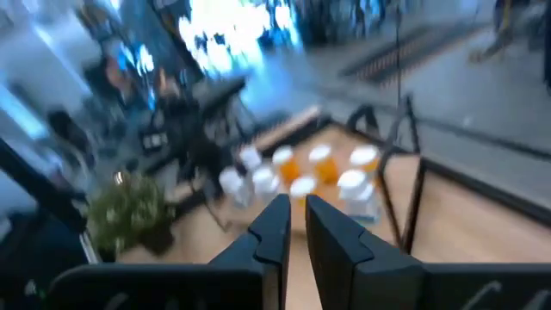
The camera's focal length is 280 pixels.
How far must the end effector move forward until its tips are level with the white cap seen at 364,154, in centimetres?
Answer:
35.5
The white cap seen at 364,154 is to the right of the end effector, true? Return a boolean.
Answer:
True
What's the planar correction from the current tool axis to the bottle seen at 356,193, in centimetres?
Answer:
11.2 to the right; 14.0 down
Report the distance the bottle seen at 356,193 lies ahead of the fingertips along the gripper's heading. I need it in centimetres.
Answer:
27.0
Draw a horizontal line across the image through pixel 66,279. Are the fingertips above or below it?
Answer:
Above
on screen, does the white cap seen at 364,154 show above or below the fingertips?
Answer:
Above
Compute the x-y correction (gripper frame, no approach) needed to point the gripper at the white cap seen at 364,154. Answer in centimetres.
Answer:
14.6 to the right; 11.1 down
